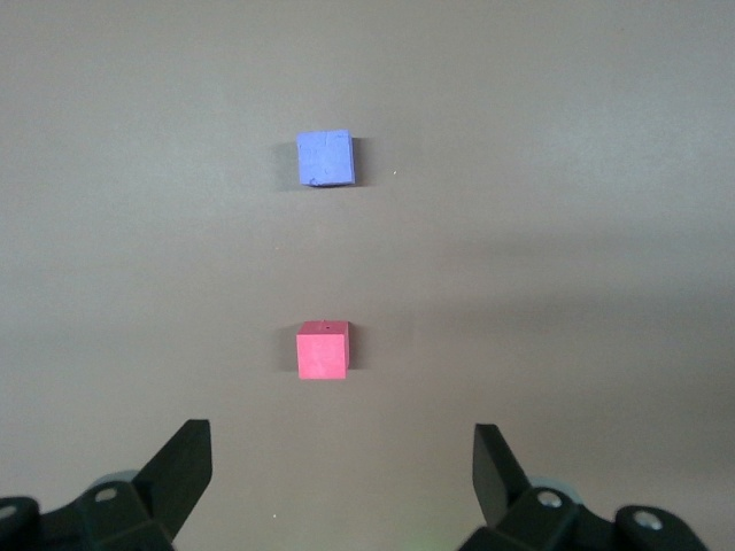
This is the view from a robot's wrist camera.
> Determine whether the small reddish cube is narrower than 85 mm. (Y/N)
Y.
